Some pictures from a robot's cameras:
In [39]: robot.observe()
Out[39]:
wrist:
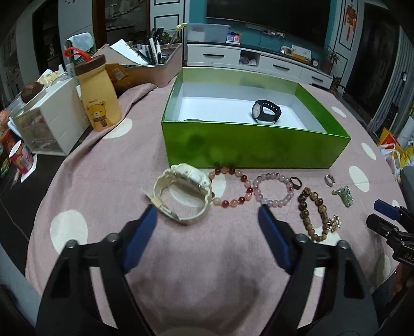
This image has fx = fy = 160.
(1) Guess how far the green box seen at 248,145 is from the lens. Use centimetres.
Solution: 18.2
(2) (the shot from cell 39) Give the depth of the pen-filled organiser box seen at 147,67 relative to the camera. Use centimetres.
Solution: 32.8
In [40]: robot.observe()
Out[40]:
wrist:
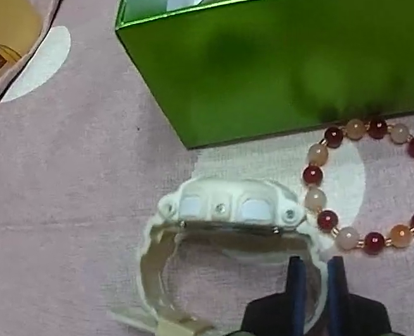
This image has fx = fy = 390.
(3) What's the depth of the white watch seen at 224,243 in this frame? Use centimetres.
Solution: 15.0
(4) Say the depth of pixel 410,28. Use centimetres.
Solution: 10.7
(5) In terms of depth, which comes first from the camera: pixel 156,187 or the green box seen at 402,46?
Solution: green box seen at 402,46
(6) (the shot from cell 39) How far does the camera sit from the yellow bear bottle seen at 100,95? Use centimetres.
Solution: 21.4
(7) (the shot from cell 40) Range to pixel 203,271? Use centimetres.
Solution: 14.9
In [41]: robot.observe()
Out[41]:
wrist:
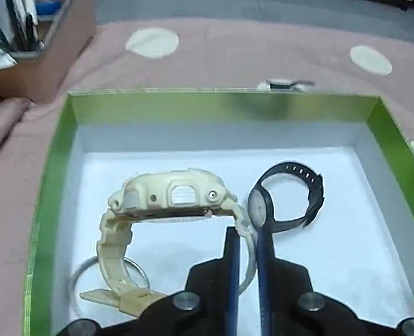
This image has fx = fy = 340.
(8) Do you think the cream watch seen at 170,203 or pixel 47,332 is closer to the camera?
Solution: cream watch seen at 170,203
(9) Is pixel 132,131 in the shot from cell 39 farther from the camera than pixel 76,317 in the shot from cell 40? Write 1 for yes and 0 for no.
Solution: 1
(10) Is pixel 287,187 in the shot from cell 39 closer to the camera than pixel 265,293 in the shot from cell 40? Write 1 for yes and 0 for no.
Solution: 0
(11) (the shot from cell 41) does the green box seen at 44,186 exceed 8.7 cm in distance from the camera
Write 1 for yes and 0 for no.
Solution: 1
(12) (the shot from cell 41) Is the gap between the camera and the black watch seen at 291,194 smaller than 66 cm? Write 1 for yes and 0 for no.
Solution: 1
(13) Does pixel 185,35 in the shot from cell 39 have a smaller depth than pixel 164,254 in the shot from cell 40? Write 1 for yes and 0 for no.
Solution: 0
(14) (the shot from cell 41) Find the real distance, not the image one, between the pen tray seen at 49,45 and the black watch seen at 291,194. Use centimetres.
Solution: 28.7
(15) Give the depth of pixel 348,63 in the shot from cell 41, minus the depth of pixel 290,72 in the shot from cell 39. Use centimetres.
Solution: -114.8
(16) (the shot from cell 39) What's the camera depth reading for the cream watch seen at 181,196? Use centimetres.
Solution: 18.5
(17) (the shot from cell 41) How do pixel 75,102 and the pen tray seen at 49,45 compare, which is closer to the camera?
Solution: pixel 75,102
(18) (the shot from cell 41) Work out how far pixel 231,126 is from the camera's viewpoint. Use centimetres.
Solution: 29.4
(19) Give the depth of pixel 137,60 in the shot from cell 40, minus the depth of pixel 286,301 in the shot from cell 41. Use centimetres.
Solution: 4.3
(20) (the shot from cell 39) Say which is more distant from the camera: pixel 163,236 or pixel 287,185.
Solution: pixel 287,185
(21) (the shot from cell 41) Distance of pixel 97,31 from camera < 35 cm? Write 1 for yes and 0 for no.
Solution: 0
